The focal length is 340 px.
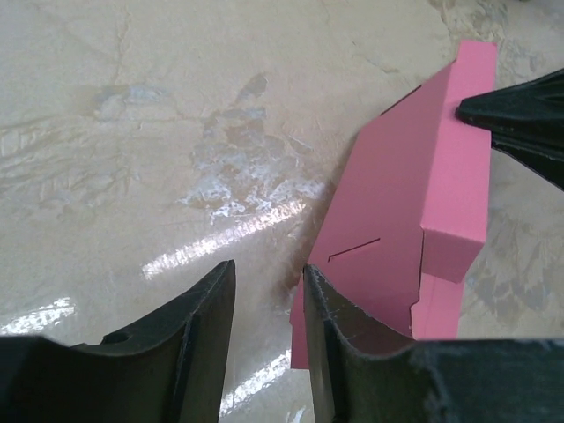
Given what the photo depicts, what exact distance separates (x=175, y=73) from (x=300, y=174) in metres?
0.110

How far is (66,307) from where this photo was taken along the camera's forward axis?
0.176 m

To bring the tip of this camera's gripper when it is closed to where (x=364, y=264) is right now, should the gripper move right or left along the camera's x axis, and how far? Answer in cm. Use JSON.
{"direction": "right", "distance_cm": 4.4}

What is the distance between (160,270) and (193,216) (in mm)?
38

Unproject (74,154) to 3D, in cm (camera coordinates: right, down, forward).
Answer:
(-12.3, -3.5, 19.7)

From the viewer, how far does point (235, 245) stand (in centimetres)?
21.5

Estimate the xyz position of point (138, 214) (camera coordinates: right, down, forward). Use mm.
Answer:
(-87, 0, 200)

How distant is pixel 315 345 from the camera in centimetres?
9.0

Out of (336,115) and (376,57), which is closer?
(336,115)

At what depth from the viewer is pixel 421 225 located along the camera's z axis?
13.0cm

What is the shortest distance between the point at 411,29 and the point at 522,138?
0.226 metres

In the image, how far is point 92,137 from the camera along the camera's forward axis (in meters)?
0.203

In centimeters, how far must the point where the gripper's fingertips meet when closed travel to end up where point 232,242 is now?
7.2

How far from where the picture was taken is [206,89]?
23.7 centimetres

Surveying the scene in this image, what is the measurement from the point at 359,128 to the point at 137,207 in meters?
0.174

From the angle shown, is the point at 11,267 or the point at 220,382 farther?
the point at 11,267

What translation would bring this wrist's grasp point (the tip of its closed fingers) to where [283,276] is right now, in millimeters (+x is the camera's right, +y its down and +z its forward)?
(5, 15, 72)

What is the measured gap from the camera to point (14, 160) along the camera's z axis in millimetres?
186

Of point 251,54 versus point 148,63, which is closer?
point 148,63

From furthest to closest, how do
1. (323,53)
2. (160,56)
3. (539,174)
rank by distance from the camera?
1. (323,53)
2. (160,56)
3. (539,174)

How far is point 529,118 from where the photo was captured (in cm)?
14.9

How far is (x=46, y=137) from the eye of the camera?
19.4 cm

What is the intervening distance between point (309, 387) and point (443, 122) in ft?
0.546

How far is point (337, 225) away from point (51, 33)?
213 mm

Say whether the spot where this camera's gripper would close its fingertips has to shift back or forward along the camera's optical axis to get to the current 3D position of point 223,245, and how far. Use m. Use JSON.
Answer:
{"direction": "forward", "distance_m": 0.064}

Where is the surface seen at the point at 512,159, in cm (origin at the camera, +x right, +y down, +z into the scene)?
(21.6, -5.2, 32.7)

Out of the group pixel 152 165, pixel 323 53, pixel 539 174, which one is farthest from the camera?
pixel 323 53
